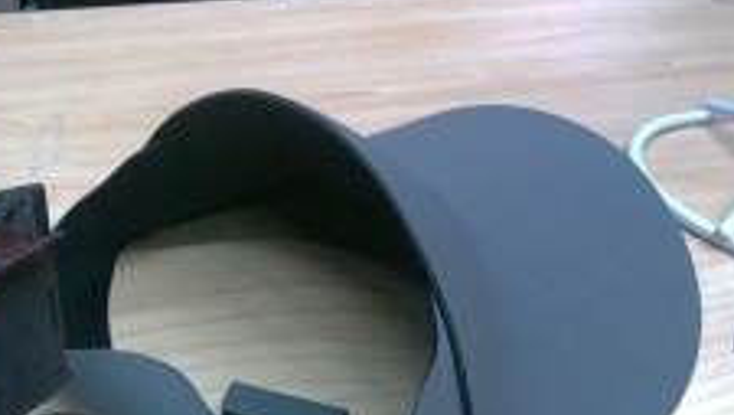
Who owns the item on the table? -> Can't tell from the photo.
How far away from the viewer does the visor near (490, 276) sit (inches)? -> 6.7
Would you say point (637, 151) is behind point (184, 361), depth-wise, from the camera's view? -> yes
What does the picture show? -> It shows a dark grey visor lying on a light wooden surface.
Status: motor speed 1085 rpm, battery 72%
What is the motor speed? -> The motor speed is 1085 rpm.
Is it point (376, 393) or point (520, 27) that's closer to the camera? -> point (376, 393)
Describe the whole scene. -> A dark grey visor with a curved brim and an open top rests on a light wood-grain surface. A pale, curved object is partly visible at the right edge, and a dark, blocky part, probably the gripper's, comes in from the left.
